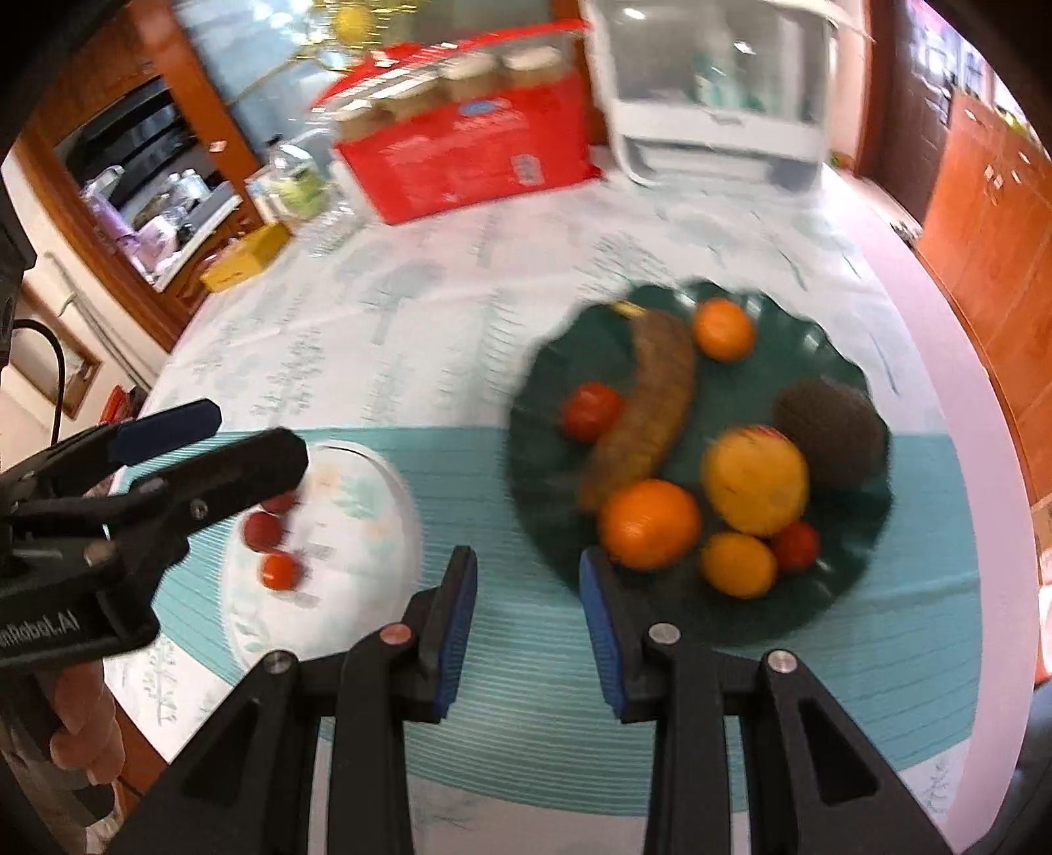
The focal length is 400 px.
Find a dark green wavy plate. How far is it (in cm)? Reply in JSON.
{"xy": [794, 348], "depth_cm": 22.3}
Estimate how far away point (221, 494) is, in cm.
7.5
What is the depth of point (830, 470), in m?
0.158
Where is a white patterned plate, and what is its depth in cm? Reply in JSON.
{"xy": [352, 529], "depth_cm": 25.3}
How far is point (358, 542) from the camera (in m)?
0.248
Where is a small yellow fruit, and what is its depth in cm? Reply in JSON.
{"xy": [740, 565], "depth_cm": 16.4}
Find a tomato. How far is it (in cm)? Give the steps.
Pixel: (590, 411)
Edge pixels: (571, 438), (606, 386)
Apparent span = sqrt((606 - 571)^2 + (438 - 386)^2) = 63 px
Actual span: about 3.6 cm
Distance = focal length * actual span / apparent span = 400 * 3.6 / 63 = 22.9 cm
